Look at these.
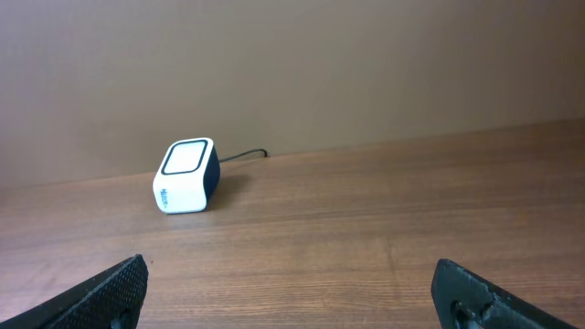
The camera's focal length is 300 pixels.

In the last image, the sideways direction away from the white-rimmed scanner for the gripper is right.
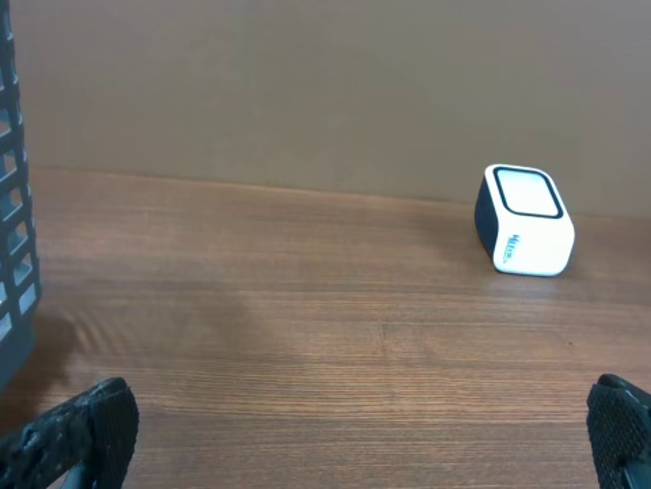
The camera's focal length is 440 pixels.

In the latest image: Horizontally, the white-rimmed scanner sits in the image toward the right.
